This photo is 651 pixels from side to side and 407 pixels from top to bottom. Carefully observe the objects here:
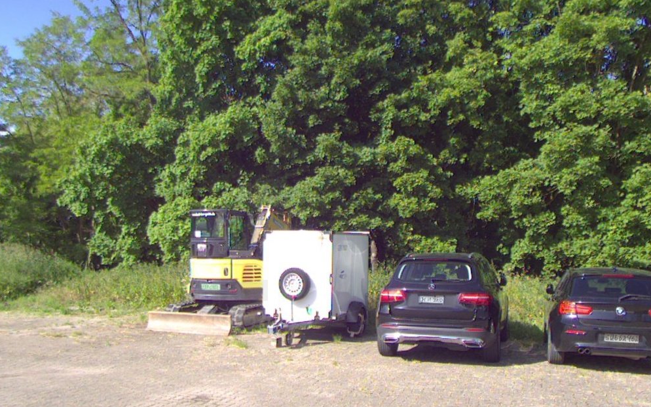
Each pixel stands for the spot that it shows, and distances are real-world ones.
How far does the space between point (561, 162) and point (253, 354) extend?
16.2m

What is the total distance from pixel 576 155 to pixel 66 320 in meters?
17.5

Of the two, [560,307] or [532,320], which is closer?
[560,307]

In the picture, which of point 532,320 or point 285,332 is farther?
point 532,320

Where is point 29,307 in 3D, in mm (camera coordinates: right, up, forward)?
(-7916, -2665, 16626)

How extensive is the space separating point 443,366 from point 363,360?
1150 millimetres

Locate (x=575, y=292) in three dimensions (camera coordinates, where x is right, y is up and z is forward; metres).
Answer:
(3.51, -1.22, 9.29)

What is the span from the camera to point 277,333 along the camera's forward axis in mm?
11315

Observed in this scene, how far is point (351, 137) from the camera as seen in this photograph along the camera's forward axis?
2625 cm

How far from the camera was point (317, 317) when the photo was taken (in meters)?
11.9

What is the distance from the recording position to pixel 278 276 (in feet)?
38.7

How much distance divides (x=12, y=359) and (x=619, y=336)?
874 centimetres

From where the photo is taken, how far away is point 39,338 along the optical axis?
11.0m

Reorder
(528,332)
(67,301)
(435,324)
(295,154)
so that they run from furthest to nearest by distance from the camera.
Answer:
(295,154) → (67,301) → (528,332) → (435,324)

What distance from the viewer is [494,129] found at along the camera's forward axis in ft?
80.1

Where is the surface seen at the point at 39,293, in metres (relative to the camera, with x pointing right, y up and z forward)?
(-8.29, -2.48, 18.06)

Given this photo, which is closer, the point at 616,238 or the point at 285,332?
the point at 285,332

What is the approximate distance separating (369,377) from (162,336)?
4.79 meters

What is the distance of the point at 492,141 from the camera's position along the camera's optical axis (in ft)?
79.7

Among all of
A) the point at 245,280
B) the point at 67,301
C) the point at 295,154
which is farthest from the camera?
the point at 295,154

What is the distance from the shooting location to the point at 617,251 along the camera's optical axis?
20799 mm

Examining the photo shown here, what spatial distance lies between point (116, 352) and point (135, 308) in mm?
6931

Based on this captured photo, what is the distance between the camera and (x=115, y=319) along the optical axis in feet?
46.8
